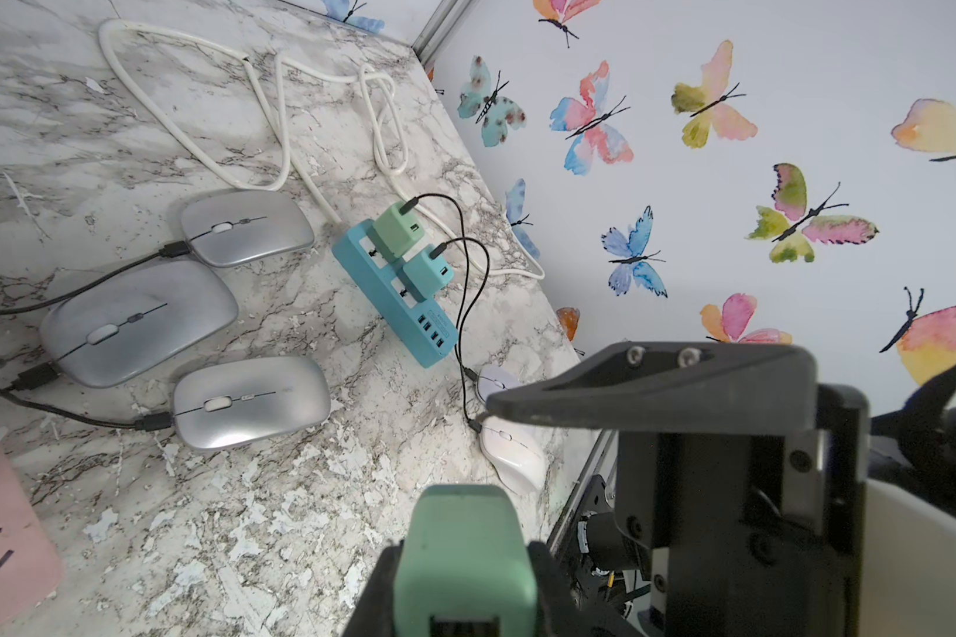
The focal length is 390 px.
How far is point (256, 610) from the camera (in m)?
0.260
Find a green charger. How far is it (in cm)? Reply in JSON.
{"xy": [465, 586], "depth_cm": 6.8}
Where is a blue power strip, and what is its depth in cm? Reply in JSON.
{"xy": [422, 325], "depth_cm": 42.1}
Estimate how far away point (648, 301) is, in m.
0.691
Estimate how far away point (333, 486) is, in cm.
32.5
